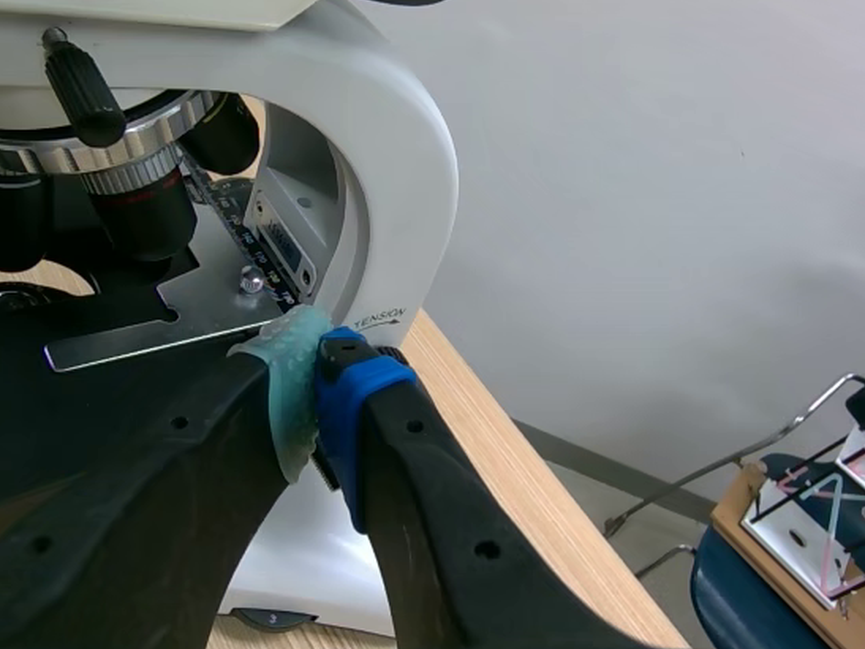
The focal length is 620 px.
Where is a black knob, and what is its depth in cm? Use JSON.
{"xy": [89, 105], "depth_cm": 10.3}
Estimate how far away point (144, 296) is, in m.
0.19
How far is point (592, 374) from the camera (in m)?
1.31
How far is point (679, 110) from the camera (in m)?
0.92
